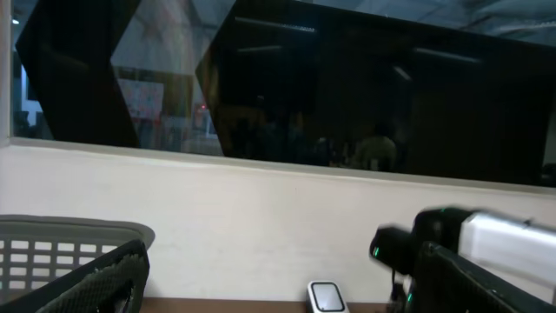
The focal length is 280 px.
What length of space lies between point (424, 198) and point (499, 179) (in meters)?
0.287

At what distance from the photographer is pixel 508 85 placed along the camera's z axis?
830 millimetres

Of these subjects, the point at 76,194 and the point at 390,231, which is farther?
the point at 76,194

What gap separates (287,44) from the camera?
726mm

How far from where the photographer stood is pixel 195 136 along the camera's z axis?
28.48 inches

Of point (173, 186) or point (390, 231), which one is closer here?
point (390, 231)

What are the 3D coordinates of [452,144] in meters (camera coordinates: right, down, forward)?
(0.507, -0.036, 0.828)

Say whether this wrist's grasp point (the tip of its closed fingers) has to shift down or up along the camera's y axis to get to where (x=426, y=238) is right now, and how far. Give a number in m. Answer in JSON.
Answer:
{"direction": "down", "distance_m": 0.075}

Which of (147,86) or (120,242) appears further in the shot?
(147,86)

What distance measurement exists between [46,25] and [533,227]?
971mm

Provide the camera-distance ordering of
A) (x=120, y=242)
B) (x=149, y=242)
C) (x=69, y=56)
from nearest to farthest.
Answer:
(x=149, y=242) → (x=120, y=242) → (x=69, y=56)

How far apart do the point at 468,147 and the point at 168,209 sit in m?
0.868

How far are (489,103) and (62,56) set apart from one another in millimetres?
1150

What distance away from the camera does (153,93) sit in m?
0.695

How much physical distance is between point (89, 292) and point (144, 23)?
2.464 ft

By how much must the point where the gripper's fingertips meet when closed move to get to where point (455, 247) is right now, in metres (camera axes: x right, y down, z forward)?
(0.218, 0.079, 0.252)

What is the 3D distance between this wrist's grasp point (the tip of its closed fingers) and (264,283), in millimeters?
728

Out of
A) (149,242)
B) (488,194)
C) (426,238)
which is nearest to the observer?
(426,238)

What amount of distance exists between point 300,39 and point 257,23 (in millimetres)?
115

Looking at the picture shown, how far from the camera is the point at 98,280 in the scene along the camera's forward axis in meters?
0.075

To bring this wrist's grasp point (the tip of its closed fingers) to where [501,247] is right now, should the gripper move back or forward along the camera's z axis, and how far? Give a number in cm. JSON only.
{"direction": "forward", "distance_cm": 22.2}

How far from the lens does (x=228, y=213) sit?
0.726 m

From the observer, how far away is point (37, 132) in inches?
26.41

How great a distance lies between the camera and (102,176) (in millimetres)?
677

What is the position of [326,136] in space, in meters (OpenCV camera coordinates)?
(0.124, -0.054, 0.772)

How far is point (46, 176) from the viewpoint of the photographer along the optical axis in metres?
0.658

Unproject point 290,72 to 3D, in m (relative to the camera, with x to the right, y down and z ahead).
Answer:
(0.026, -0.220, 0.736)
